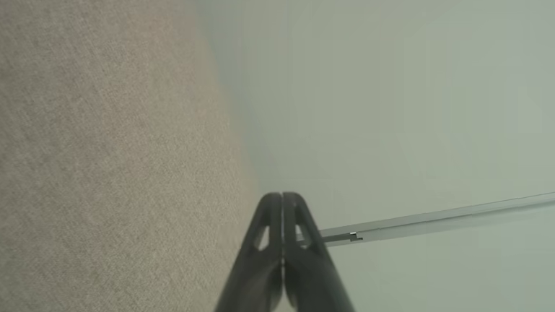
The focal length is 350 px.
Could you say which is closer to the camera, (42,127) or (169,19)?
(42,127)

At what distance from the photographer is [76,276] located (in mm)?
181

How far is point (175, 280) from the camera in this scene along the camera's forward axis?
25.8 cm

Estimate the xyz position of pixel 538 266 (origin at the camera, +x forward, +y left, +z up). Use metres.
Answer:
(0.952, -0.745, -0.313)

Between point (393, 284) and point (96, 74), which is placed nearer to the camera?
point (96, 74)

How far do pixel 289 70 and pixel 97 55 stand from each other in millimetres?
558

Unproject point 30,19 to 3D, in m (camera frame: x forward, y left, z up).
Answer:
(0.187, 0.127, 0.070)

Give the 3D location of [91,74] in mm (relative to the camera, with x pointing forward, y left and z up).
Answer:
(222, 114, 50)

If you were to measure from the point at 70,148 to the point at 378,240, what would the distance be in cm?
88.7

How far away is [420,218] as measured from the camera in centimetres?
91.7

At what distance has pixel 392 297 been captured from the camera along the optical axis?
1037 millimetres

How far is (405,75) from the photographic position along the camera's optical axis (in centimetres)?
74.7

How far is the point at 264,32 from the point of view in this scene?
72.5cm

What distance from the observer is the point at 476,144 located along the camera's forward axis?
0.808 metres

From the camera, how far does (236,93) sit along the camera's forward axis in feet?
2.569

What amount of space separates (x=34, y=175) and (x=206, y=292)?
17.4cm

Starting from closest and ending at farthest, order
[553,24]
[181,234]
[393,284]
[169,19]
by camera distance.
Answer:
[181,234]
[169,19]
[553,24]
[393,284]

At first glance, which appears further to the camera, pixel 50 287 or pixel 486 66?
pixel 486 66

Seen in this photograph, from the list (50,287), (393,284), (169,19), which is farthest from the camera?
(393,284)

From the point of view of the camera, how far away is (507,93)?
0.747m

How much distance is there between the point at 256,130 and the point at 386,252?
1.660 ft

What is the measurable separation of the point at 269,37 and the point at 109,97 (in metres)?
0.544

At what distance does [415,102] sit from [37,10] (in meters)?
0.724
